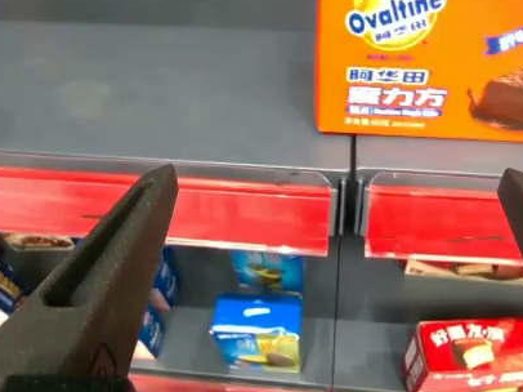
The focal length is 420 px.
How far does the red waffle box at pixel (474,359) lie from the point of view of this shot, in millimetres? The depth is 459 mm.
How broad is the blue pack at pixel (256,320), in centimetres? Probably around 10.1 cm.
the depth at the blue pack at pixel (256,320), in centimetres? About 47.3 cm from the camera.
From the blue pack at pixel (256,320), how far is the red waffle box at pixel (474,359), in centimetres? They're about 24.4 cm apart.
